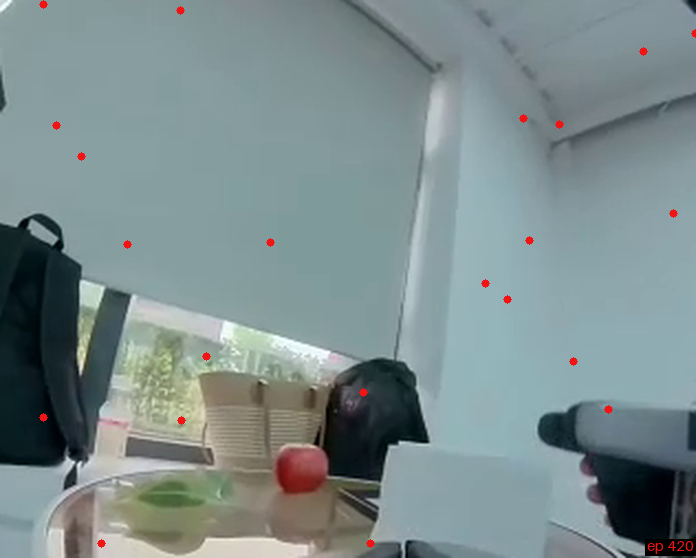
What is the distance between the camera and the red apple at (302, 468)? 41.4 centimeters
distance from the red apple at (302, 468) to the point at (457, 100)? 187.4 centimeters
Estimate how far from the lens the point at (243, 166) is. 110.2 centimeters
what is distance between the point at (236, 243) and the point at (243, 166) 26.9 centimeters
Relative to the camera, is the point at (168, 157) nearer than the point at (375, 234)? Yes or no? Yes
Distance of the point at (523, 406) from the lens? 126.4 centimeters
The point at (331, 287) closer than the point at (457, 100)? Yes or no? Yes
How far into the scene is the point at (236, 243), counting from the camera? 101.7 centimeters
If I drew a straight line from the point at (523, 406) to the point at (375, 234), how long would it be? 97.5 centimeters
